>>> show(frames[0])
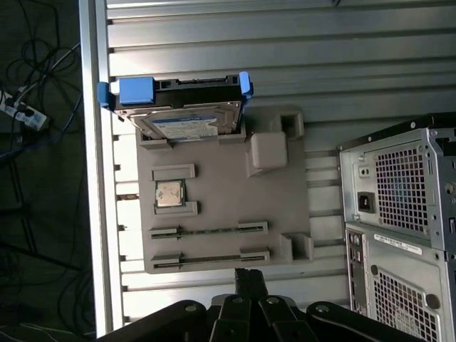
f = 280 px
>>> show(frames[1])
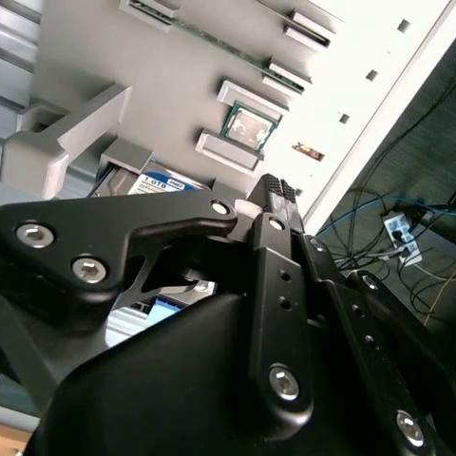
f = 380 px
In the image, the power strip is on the right.
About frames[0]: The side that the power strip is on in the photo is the left.
